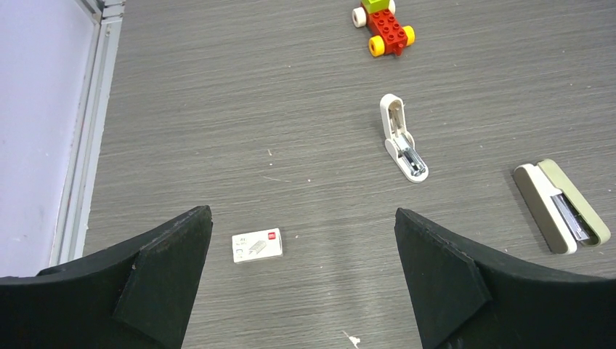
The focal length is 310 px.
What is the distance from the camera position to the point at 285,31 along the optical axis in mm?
498

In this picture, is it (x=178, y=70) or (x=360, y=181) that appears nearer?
(x=360, y=181)

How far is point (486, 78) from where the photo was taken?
0.438 meters

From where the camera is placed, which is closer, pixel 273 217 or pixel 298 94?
pixel 273 217

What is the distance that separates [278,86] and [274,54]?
6.1cm

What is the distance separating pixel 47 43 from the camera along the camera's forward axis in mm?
479

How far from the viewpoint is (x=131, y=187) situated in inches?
16.39

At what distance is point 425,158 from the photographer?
39.9 centimetres

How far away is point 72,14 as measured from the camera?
541mm

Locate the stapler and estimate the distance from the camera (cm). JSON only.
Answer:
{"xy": [559, 207], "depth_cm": 34.0}

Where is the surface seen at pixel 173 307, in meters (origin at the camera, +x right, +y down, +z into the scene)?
(-0.046, 0.045, 0.107)

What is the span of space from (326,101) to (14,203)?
0.425 meters

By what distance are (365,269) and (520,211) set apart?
19.7cm

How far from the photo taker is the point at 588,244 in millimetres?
338

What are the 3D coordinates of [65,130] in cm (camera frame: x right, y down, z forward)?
(-38.4, -7.1, 49.1)

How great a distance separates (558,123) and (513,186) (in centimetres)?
11.3

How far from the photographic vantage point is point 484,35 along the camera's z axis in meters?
0.466

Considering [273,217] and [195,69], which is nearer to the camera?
[273,217]
